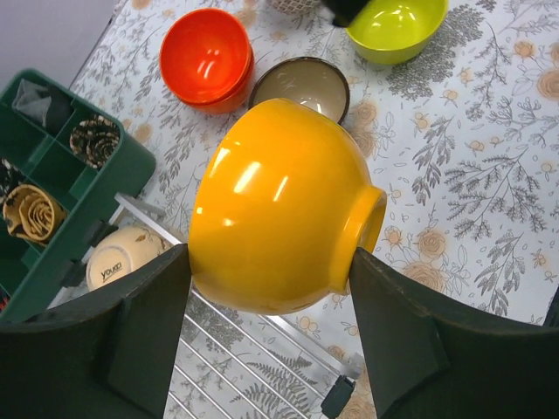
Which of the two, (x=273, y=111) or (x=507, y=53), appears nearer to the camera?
(x=273, y=111)

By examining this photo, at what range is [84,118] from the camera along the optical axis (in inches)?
17.50

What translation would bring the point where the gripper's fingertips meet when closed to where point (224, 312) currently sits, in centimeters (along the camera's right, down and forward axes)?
(-5.3, 9.6, 24.3)

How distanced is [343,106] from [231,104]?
0.138 metres

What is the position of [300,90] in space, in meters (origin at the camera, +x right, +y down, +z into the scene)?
(0.034, -0.145, 0.406)

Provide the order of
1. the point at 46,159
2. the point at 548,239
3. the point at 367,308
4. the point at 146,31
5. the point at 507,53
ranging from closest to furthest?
the point at 367,308
the point at 548,239
the point at 507,53
the point at 46,159
the point at 146,31

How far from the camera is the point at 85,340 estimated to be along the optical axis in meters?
0.067

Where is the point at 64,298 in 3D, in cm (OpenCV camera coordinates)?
(-23.3, 9.6, 37.9)

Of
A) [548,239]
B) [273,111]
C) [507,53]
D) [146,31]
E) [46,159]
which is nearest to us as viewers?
[273,111]

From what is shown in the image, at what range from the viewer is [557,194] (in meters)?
0.336

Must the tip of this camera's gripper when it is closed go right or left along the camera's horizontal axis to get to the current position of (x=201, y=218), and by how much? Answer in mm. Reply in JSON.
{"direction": "left", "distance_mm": 26}

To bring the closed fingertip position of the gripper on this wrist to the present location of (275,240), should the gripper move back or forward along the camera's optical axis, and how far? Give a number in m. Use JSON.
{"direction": "back", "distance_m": 0.022}

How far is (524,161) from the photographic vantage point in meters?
0.351

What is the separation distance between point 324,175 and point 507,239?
0.980 feet

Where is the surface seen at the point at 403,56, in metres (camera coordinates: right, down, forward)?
(0.147, -0.176, 0.383)

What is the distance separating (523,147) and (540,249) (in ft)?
0.351

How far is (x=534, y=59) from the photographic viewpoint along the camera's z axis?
376 mm

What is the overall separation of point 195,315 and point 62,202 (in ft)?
0.723

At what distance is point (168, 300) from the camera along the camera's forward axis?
11.7 cm

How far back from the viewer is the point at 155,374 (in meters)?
0.106

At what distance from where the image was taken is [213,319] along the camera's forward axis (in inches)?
15.51

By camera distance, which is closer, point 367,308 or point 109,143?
point 367,308

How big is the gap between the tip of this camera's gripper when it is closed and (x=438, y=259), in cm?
26.5

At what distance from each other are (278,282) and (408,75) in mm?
373

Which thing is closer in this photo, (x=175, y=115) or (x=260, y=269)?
(x=260, y=269)

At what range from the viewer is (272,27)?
481 millimetres

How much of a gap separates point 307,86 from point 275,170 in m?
0.307
